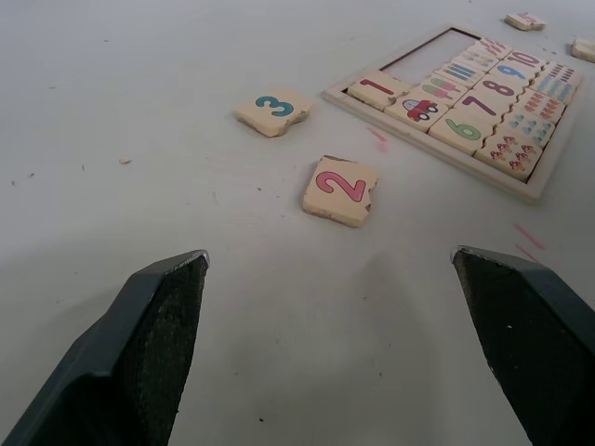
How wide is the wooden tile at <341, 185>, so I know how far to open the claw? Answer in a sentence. The wooden tile at <341, 185> is approximately 2.6 centimeters in width.
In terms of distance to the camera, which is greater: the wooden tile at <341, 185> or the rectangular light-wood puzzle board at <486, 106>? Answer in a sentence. From the camera's viewpoint, the farther of the wooden tile at <341, 185> and the rectangular light-wood puzzle board at <486, 106> is the rectangular light-wood puzzle board.
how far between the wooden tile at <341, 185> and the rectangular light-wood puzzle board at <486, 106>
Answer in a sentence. The rectangular light-wood puzzle board at <486, 106> lies at a distance from the wooden tile at <341, 185> of about 13.0 centimeters.
